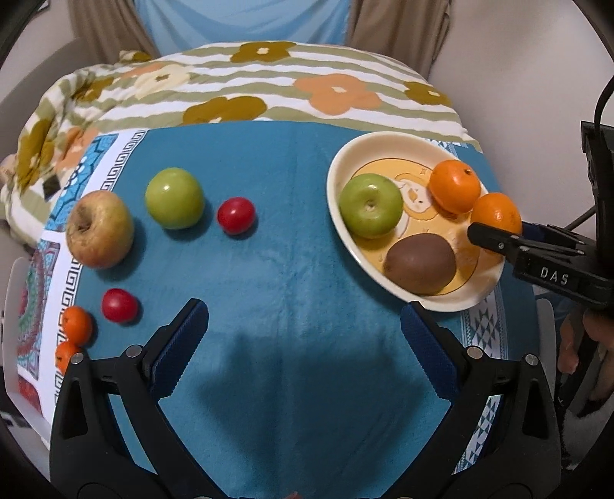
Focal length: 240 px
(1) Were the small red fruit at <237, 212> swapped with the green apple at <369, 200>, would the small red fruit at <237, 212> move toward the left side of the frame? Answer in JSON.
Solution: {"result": "no"}
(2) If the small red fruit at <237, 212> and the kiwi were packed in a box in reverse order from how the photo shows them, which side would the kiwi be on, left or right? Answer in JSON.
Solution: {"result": "left"}
